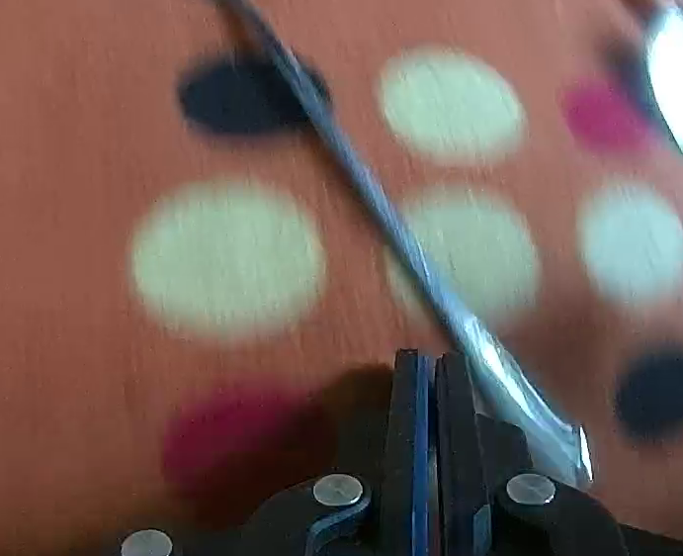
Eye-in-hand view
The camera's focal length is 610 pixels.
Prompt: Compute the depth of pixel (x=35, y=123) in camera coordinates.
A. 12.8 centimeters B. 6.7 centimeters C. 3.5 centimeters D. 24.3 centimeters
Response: A.

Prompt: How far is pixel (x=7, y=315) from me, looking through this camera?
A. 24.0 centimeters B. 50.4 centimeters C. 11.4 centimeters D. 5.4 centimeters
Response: C.

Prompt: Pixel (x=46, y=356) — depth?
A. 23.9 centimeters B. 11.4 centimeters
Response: B.

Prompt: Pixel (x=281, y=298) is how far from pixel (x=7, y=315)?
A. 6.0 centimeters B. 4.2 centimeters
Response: A.

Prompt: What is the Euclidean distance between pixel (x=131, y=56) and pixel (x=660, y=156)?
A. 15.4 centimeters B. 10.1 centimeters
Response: A.

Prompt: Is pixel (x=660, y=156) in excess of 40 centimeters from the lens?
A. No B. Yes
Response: A.

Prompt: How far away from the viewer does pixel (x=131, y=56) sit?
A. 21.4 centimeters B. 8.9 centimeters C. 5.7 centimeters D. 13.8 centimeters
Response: D.

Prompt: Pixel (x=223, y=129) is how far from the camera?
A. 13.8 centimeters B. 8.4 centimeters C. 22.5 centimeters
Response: A.

